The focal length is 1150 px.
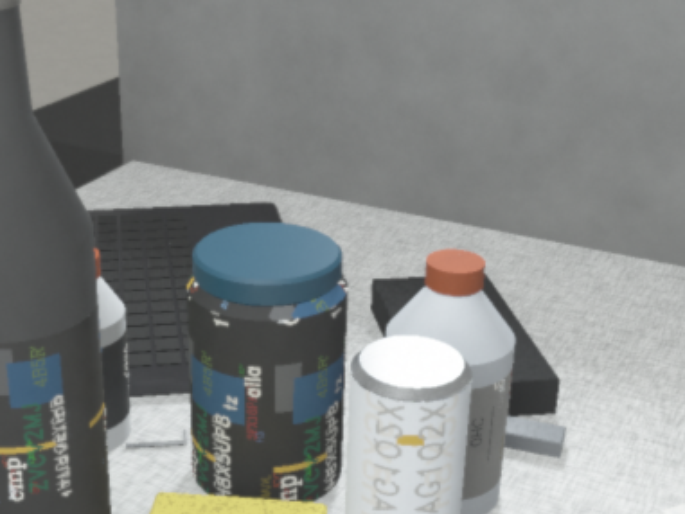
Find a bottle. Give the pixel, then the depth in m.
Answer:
[13,322], 0.471 m

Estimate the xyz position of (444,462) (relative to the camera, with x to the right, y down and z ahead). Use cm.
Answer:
(4.4, 8.9, 50.1)

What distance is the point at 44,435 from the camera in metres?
0.498

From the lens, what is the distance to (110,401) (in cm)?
65.7

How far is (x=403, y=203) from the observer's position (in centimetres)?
102.4

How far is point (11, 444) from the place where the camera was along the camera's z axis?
1.622 feet

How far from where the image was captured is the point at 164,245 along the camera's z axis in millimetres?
914

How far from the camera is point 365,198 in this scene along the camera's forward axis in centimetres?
103.8

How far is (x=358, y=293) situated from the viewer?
2.865 ft

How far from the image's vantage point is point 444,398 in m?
0.486
